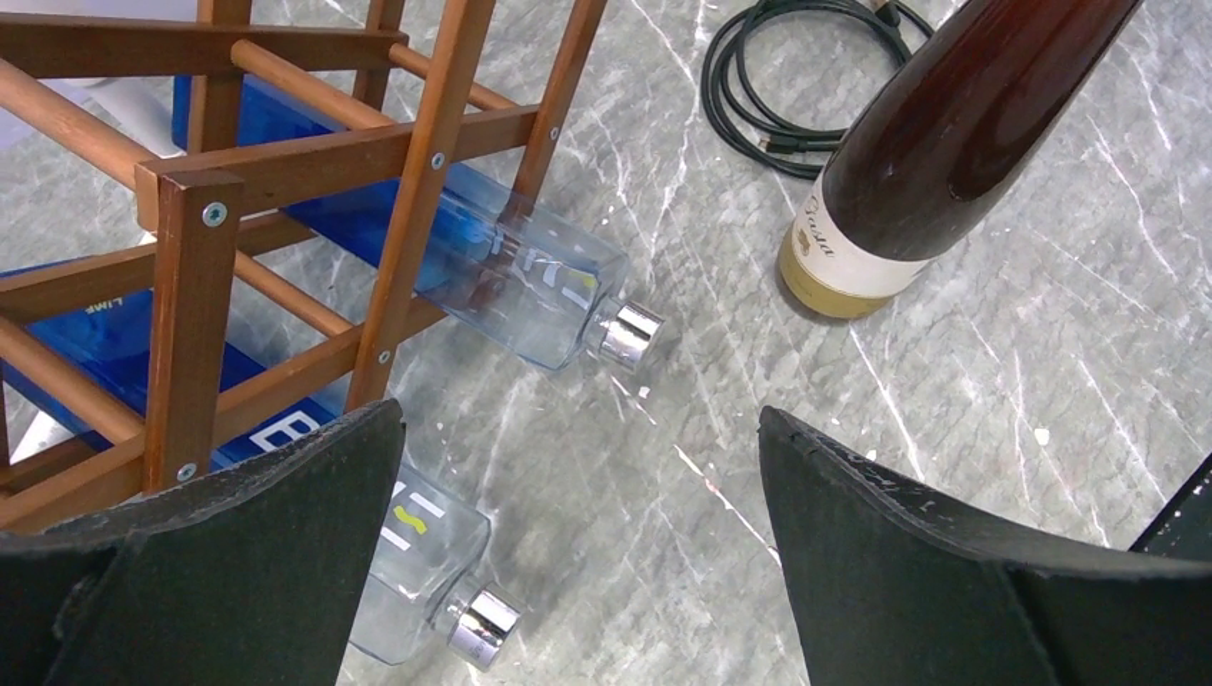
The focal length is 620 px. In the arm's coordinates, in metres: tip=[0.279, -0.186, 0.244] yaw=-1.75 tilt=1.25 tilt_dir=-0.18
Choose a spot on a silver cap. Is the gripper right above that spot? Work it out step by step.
Silver cap: pixel (490, 618)
Where the gripper would land: (602, 515)
Error right in the picture ≈ -0.047 m
Error up in the picture ≈ -0.052 m
Picture right, in the arm's axes = (cos(yaw), sin(yaw)) = (cos(-1.75), sin(-1.75)) = (-0.178, -0.984)
Picture up, in the arm's axes = (-sin(yaw), cos(yaw)) = (0.984, -0.178)
Move = error right · picture right + error up · picture up = -0.047 · (-0.178, -0.984) + (-0.052) · (0.984, -0.178) = (-0.043, 0.056) m
Target = tip + move = (0.279, -0.186) + (-0.043, 0.056) = (0.236, -0.130) m
Distance to move = √((-0.043)² + 0.056²) = 0.071 m
Lined up (within 0.02 m)? 0.071 ≥ 0.02, so no
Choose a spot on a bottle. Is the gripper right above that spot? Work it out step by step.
Bottle: pixel (948, 132)
Where the gripper would land: (602, 515)
Error right in the picture ≈ 0.138 m
Error up in the picture ≈ 0.127 m
Picture right, in the arm's axes = (cos(yaw), sin(yaw)) = (cos(-1.75), sin(-1.75)) = (-0.178, -0.984)
Picture up, in the arm's axes = (-sin(yaw), cos(yaw)) = (0.984, -0.178)
Move = error right · picture right + error up · picture up = 0.138 · (-0.178, -0.984) + 0.127 · (0.984, -0.178) = (0.100, -0.158) m
Target = tip + move = (0.279, -0.186) + (0.100, -0.158) = (0.379, -0.344) m
Distance to move = √(0.100² + (-0.158)²) = 0.187 m
Lined up (within 0.02 m)? 0.187 ≥ 0.02, so no
